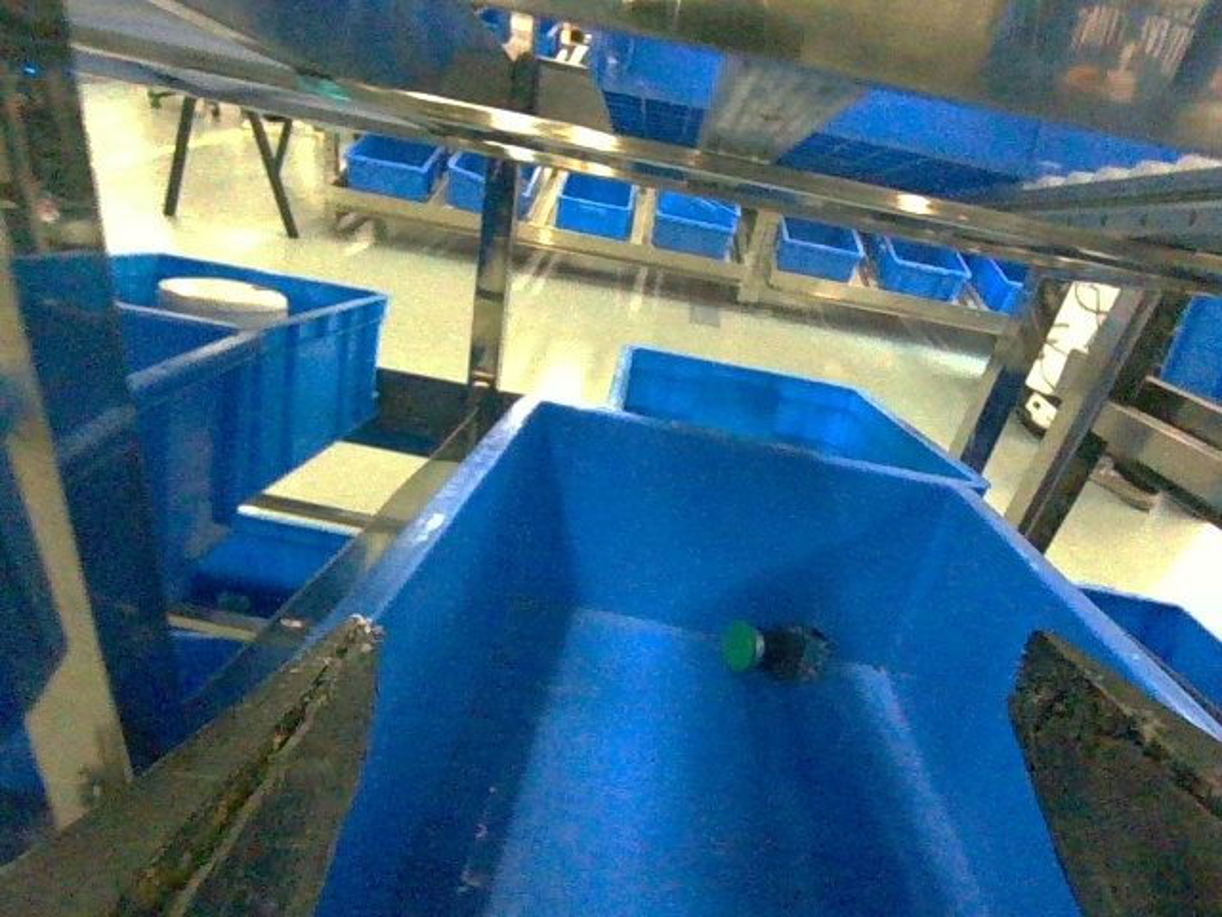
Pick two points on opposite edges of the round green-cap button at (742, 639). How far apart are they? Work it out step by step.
Real size ≈ 3.7 cm
Opposite edges: (742, 621), (742, 671)
Size in pixels = 671 − 621 = 50 px
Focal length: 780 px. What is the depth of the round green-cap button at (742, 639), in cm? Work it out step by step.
Depth = focal length × real size / size in pixels = 780 × 3.7 / 50 = 57.7 cm
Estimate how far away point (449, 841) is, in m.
0.41
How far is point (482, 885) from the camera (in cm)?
39.1
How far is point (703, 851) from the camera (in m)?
0.44
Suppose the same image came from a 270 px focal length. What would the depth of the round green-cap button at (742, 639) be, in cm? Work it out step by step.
Depth = focal length × real size / size in pixels = 270 × 3.7 / 50 = 20.0 cm
